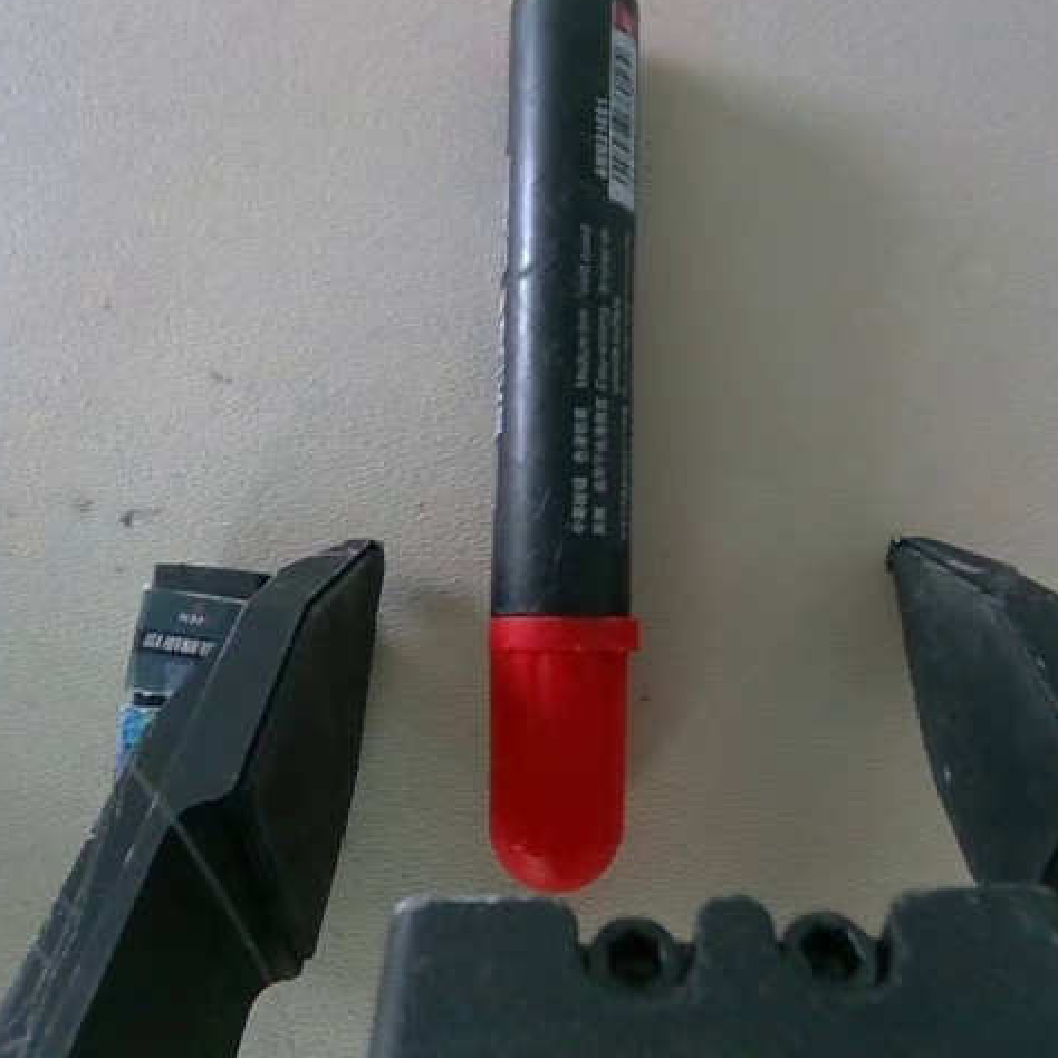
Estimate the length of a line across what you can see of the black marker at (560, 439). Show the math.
Actual size ≈ 1.6 cm
Edge pixels: (497, 439), (631, 439)
Apparent size = 631 − 497 = 134 px
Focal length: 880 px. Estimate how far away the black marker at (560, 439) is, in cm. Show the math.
Distance from the camera = focal length × actual size / apparent size = 880 × 1.6 / 134 = 10.5 cm
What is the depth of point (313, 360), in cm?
12.2
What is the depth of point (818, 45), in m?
0.126
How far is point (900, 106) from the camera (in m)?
0.124
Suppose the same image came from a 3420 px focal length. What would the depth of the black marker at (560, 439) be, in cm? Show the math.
Distance from the camera = focal length × actual size / apparent size = 3420 × 1.6 / 134 = 40.8 cm
